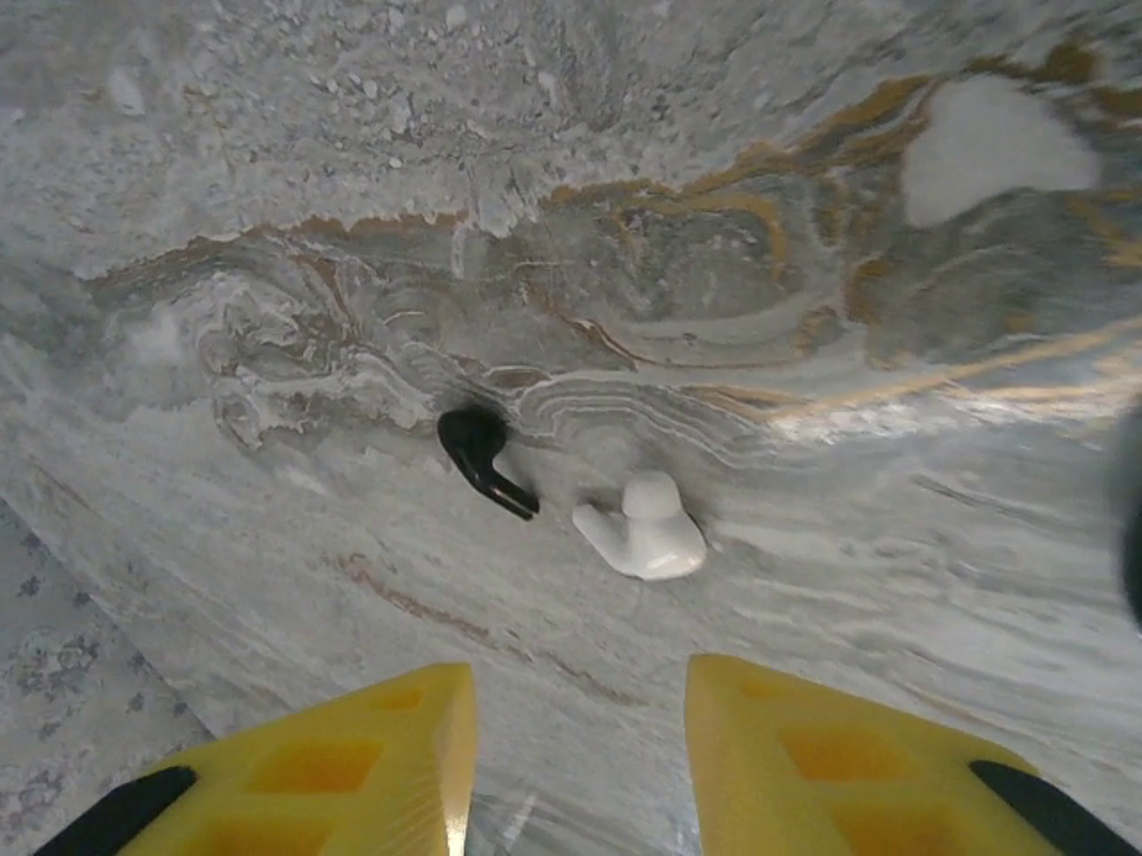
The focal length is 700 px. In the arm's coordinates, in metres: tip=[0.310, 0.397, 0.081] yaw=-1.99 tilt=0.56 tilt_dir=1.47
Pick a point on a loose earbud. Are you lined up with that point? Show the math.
Loose earbud: pixel (643, 532)
Spot straight below the gripper: (738, 457)
Error right in the image ≈ -0.014 m
Error up in the image ≈ -0.016 m
Image right, in the arm's axes = (cos(yaw), sin(yaw)) = (cos(-1.99), sin(-1.99)) = (-0.407, -0.913)
Image up, in the arm's axes = (-sin(yaw), cos(yaw)) = (0.913, -0.407)
Move = error right × image right + error up × image up = -0.014 × (-0.407, -0.913) + (-0.016) × (0.913, -0.407) = (-0.009, 0.019) m
Goal = tip + move = (0.310, 0.397) + (-0.009, 0.019) = (0.301, 0.416) m
Length of the move = √((-0.009)² + 0.019²) = 0.021 m
Lined up (within 0.02 m)? 0.021 ≥ 0.02, so no
